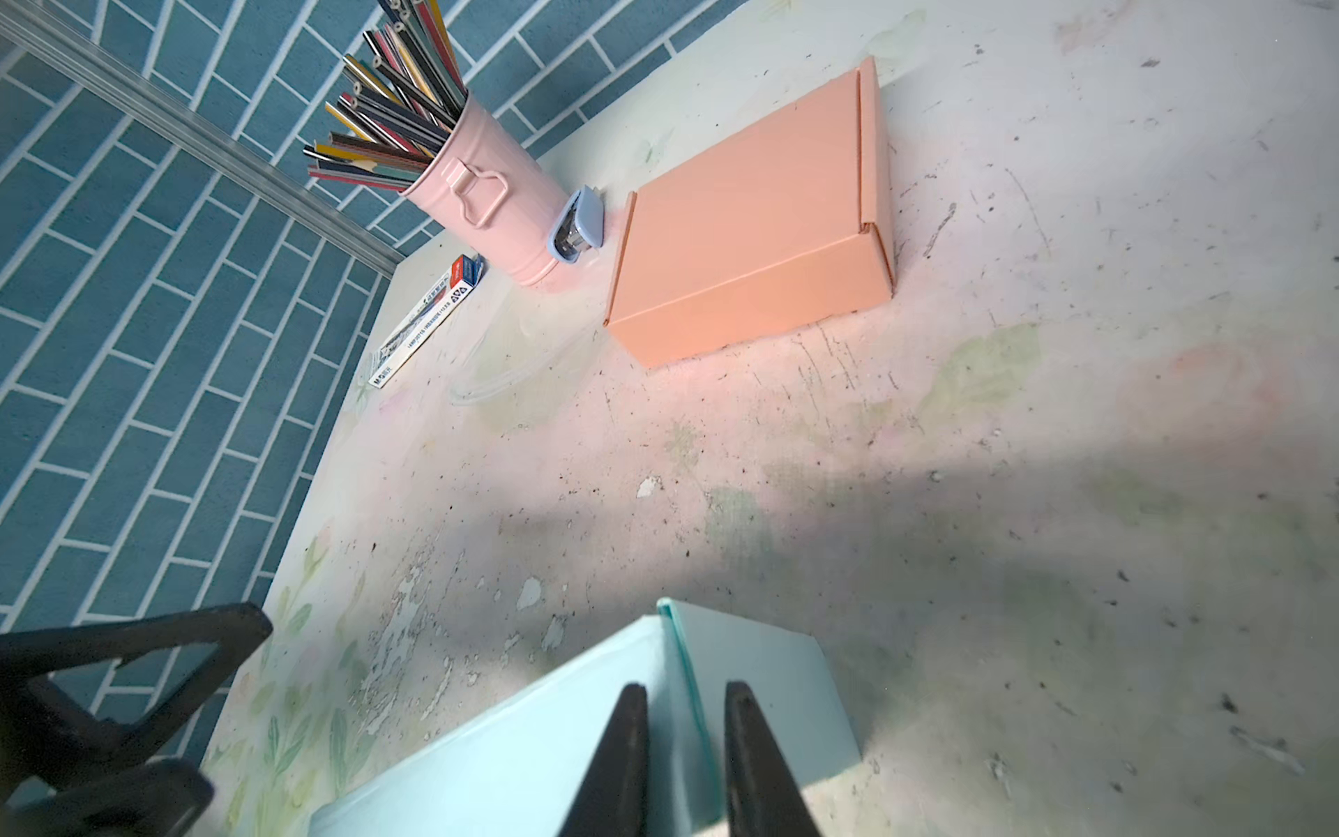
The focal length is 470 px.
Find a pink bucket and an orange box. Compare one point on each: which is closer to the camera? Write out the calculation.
Pink bucket: pixel (485, 190), depth ~ 37.1 cm
Orange box: pixel (755, 251), depth ~ 22.3 cm
Depths: 22.3 < 37.1
Closer: orange box
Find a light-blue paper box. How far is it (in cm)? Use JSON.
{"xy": [495, 780], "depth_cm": 11.4}
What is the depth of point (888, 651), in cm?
17.2
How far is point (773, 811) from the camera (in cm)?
6.3
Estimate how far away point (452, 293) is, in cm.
52.1
